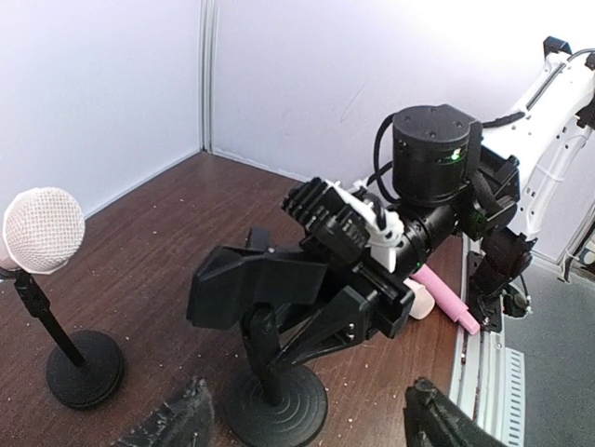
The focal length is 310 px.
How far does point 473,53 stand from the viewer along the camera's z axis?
1.594 feet

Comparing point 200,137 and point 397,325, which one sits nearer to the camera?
point 397,325

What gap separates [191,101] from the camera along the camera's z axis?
2.447ft

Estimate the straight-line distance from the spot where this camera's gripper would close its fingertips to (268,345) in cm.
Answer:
10.8

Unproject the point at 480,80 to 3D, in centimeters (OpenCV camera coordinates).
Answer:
(34.9, -30.4, 50.9)

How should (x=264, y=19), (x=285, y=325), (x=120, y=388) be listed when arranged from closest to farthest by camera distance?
(x=285, y=325) → (x=120, y=388) → (x=264, y=19)

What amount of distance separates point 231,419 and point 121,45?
676 mm

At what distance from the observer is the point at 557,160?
1.062ft

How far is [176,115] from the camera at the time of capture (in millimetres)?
715

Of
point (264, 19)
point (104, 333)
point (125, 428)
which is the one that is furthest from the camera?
point (264, 19)

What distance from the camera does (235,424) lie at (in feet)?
0.901

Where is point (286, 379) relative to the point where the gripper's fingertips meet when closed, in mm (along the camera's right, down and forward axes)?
(-22, 110, 230)

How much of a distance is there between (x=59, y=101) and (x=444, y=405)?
2.149 ft

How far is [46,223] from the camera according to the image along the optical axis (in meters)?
0.122

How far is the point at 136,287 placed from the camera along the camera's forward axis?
427 millimetres

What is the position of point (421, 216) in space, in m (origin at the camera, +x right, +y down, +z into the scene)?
(0.089, -0.013, 0.229)

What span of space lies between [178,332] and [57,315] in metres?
0.203

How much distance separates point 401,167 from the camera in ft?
0.698

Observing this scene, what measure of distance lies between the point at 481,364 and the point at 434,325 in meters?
0.098

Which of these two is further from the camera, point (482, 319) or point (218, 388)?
point (482, 319)

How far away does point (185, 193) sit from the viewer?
0.643 metres

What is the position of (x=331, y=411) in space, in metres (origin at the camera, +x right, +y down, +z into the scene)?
(0.030, 0.207, 0.324)

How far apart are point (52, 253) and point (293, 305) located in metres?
0.150

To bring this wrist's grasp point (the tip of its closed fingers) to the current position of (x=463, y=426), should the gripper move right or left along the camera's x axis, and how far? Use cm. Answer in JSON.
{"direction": "right", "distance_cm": 3.9}

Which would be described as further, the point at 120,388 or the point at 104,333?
the point at 104,333

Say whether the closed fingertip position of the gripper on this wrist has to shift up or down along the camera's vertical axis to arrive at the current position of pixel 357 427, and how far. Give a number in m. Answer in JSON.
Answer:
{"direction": "down", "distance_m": 0.171}

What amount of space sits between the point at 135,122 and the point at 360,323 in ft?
2.162
